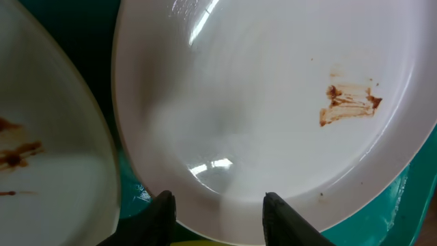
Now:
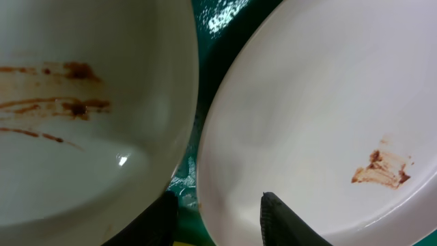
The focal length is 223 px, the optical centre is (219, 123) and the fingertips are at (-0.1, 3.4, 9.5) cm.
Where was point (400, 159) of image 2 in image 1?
[361, 85]
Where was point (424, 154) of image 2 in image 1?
[386, 69]
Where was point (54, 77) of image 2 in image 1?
out of view
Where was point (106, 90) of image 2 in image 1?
[30, 132]
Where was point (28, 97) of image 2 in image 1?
out of view
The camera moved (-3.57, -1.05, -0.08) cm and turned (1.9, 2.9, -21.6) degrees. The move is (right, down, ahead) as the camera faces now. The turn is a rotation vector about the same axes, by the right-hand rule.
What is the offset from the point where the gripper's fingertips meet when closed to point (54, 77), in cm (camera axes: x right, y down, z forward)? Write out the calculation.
In image 1: out of view, so can't triangulate
Depth by eye: about 8.5 cm
Right of the camera = (x - centre x) * depth / focal length = (54 - 219) * 8.5 / 223 = -6.3 cm
Down from the camera = (y - centre y) * depth / focal length = (77 - 123) * 8.5 / 223 = -1.8 cm
From the fingertips = (right, down, depth) - fingertips = (-6.3, -1.8, 8.5) - (-0.1, 3.4, 9.5) = (-6.2, -5.2, -1.0) cm
Is that point where the fingertips would close? no
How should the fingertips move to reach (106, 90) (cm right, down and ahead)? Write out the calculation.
In image 1: (30, 132)
Lens distortion: small
Corrected for the turn = (30, 132) rotated by (-1.9, -2.9, 21.6) degrees = (20, 64)
Shift in x = 20 - 106 = -86 px
Pixels from centre = 20 - 219 = -199 px
Depth = (focal length * move right - pixels from centre * move ahead) / shift = (223 * (-3.57) - (-199) * (-0.08)) / (-86) = (-796.11 - 15.92) / (-86) = -812.03 / (-86) = 9.4 cm
Right of the camera = (x - centre x) * depth / focal length = (106 - 219) * 9.4 / 223 = -4.8 cm
Down from the camera = (y - centre y) * depth / focal length = (90 - 123) * 9.4 / 223 = -1.4 cm
From the fingertips = (right, down, depth) - fingertips = (-4.8, -1.4, 9.4) - (-0.1, 3.4, 9.5) = (-4.7, -4.8, -0.1) cm
Is that point where the fingertips would close? no
